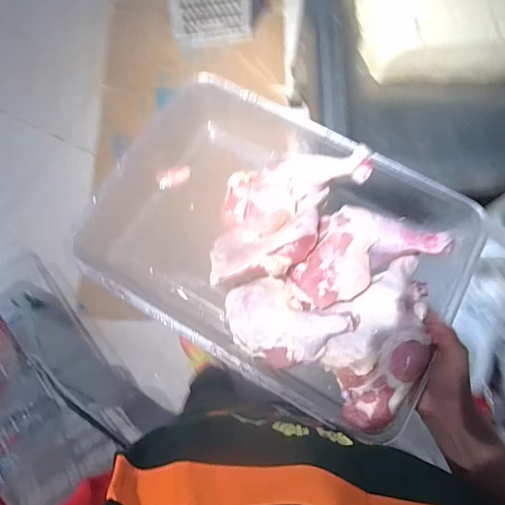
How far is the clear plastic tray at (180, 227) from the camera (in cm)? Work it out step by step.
Endpoints: (122, 156), (452, 320)
True size ≈ 43.4 cm
Apparent size = √((452 - 122)² + (320 - 156)²) = 369 px
Focal length ≈ 410 px
Distance from the camera = focal length × true size / apparent size = 410 × 43.4 / 369 = 48.2 cm
